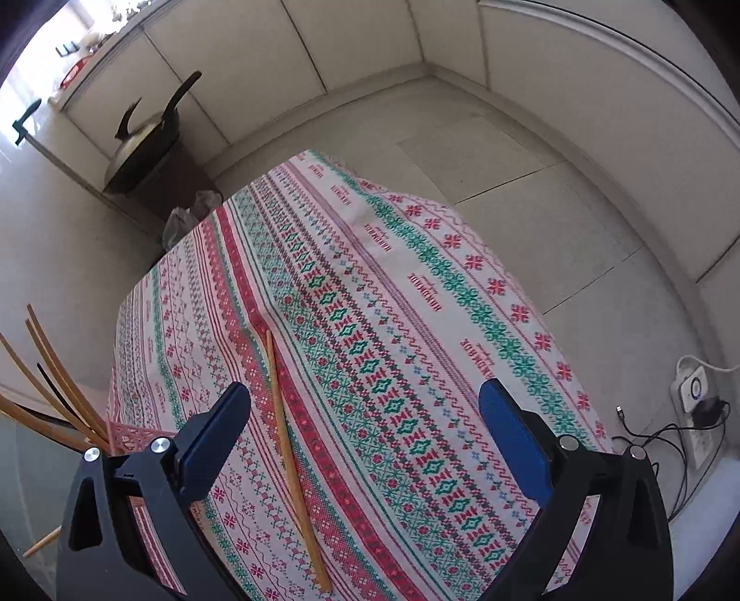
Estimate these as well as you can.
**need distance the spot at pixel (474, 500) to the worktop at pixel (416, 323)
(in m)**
Close to 0.141 m.

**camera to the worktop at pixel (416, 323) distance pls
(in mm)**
217 mm.

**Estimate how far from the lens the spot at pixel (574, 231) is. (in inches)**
I'd say 18.3 in.

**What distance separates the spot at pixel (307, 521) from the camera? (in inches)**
6.8 in or so.

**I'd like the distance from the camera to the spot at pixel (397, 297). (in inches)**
About 9.1 in from the camera.

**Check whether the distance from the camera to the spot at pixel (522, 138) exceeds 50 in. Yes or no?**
No.

